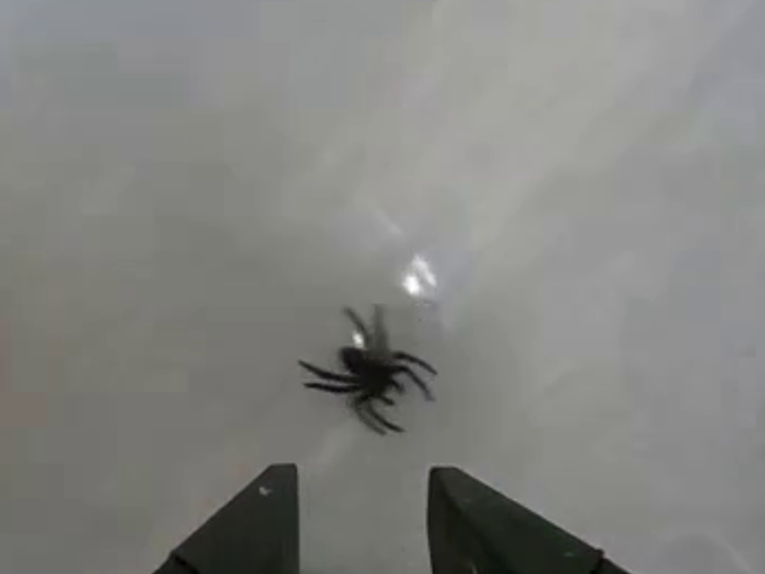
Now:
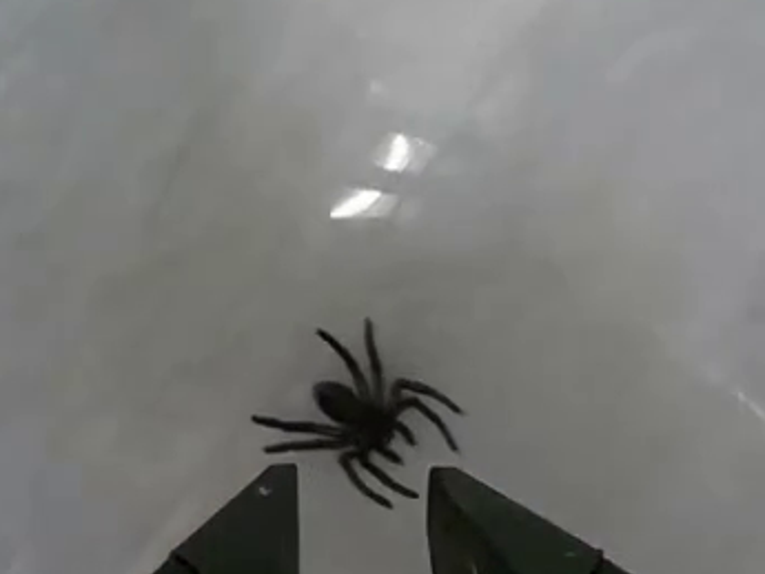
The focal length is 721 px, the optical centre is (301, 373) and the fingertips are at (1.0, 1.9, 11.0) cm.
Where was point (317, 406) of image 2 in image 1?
[339, 360]
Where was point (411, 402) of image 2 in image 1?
[402, 368]
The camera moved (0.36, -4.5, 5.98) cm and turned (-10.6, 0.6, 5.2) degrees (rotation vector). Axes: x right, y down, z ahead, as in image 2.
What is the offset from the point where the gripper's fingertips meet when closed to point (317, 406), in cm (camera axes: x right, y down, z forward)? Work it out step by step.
In image 1: (339, 360)
Lens distortion: small
With the camera's turn undone = (339, 360) rotated by (10.6, -0.6, -5.2) degrees = (325, 222)
Shift in y = 222 - 406 = -184 px
Pixels from centre = 222 - 373 = -151 px
Depth = (focal length * move down - pixels from centre * move ahead) / shift = (721 * (-4.5) - (-151) * 5.98) / (-184) = (-3244.5 - (-902.98)) / (-184) = -2341.52 / (-184) = 12.7 cm
Right of the camera = (x - centre x) * depth / focal length = (317 - 301) * 12.7 / 721 = 0.3 cm
Down from the camera = (y - centre y) * depth / focal length = (406 - 373) * 12.7 / 721 = 0.6 cm
Offset = (right, down, depth) - fingertips = (0.3, 0.6, 12.7) - (1.0, 1.9, 11.0) = (-0.7, -1.3, 1.7) cm
Between the fingers? no
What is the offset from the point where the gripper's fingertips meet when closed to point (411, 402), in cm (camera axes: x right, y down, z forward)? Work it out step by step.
In image 1: (402, 368)
Lens distortion: small
With the camera's turn undone = (402, 368) rotated by (10.6, -0.6, -5.2) degrees = (389, 224)
Shift in y = 224 - 402 = -178 px
Pixels from centre = 224 - 373 = -149 px
Depth = (focal length * move down - pixels from centre * move ahead) / shift = (721 * (-4.5) - (-149) * 5.98) / (-178) = (-3244.5 - (-891.02)) / (-178) = -2353.48 / (-178) = 13.2 cm
Right of the camera = (x - centre x) * depth / focal length = (411 - 301) * 13.2 / 721 = 2.0 cm
Down from the camera = (y - centre y) * depth / focal length = (402 - 373) * 13.2 / 721 = 0.5 cm
Offset = (right, down, depth) - fingertips = (2.0, 0.5, 13.2) - (1.0, 1.9, 11.0) = (1.0, -1.4, 2.2) cm
Between the fingers? no
